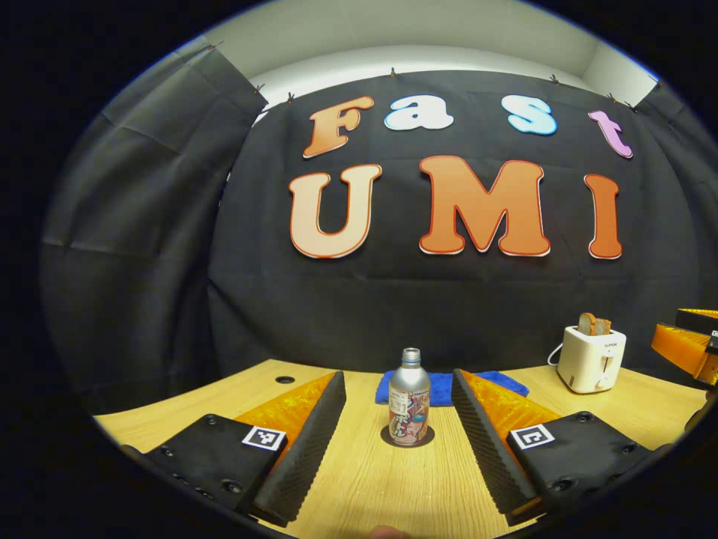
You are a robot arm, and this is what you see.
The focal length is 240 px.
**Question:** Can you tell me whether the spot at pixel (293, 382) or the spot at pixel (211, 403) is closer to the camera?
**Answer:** spot at pixel (211, 403)

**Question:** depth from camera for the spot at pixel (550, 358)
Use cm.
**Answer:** 49.7

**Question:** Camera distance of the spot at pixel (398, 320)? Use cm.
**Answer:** 61.1

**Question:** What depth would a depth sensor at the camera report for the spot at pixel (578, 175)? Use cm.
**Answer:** 45.1

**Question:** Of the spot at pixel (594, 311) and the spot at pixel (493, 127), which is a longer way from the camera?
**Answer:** spot at pixel (493, 127)

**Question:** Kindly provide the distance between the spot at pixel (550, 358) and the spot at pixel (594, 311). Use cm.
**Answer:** 21.2

